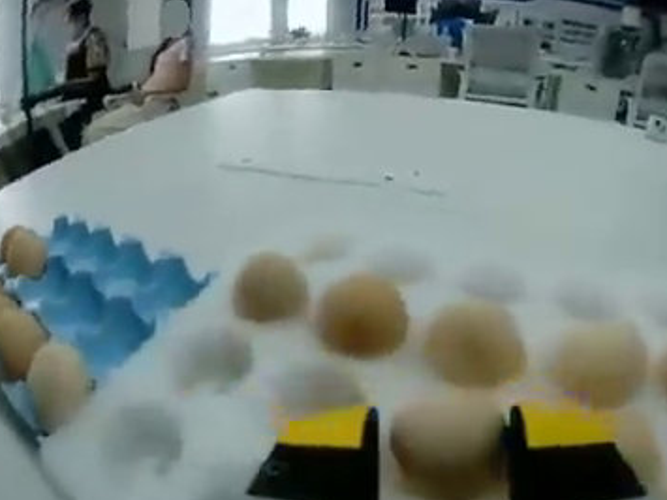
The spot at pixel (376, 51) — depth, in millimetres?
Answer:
About 2434 mm
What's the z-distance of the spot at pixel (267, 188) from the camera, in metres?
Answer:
About 0.419 m
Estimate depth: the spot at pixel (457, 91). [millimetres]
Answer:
About 2372 mm
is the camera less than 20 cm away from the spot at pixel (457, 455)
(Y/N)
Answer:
Y
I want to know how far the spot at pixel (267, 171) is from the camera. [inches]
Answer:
About 18.4 in
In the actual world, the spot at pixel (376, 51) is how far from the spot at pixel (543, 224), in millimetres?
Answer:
About 2499 mm
